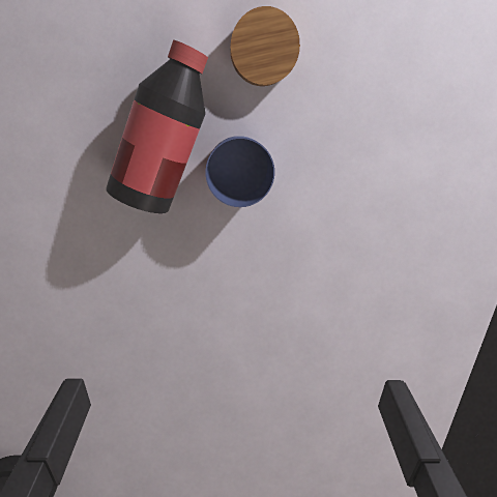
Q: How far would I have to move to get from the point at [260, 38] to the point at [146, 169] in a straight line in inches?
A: ~5.6 inches
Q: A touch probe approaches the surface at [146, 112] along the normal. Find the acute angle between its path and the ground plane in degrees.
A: ~64°
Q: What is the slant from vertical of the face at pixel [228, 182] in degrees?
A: ~90°
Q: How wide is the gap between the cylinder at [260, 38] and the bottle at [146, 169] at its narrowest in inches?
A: ~0.8 inches
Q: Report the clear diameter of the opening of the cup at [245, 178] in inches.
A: ~2.3 inches
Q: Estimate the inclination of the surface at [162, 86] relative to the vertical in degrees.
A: ~54°
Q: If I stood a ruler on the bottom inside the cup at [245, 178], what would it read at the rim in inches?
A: ~1.4 inches
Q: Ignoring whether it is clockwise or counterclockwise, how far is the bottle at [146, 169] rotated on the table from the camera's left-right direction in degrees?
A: ~66°
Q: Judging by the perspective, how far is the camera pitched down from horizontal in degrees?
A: ~69°
